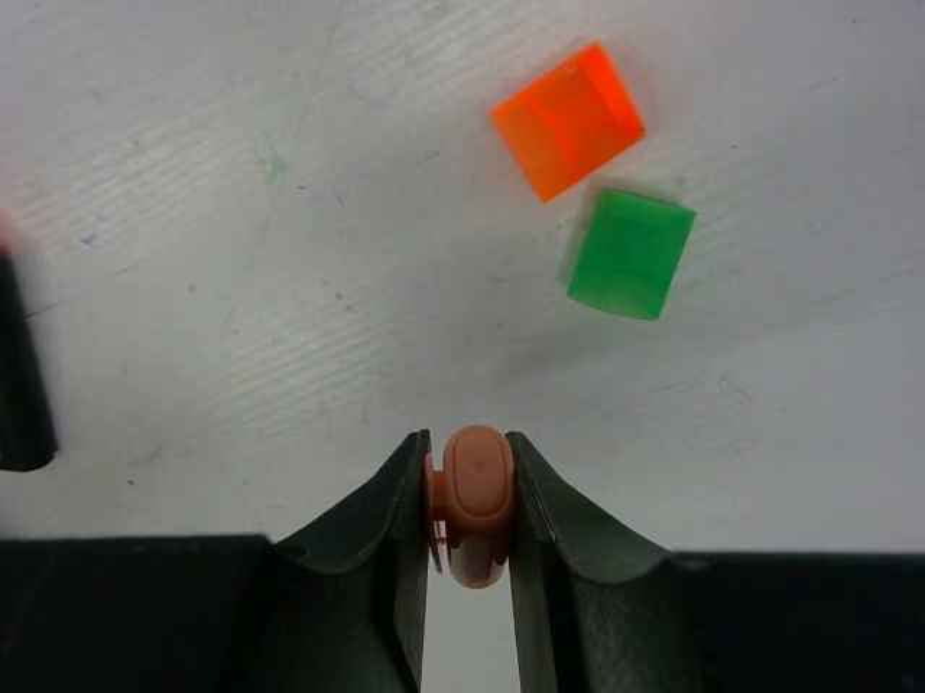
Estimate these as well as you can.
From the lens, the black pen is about 18.3 cm away.
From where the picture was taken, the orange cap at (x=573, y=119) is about 13.6 cm away.
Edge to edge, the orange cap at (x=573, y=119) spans 3.0 cm.
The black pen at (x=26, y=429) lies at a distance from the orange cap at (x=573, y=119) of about 19.4 cm.
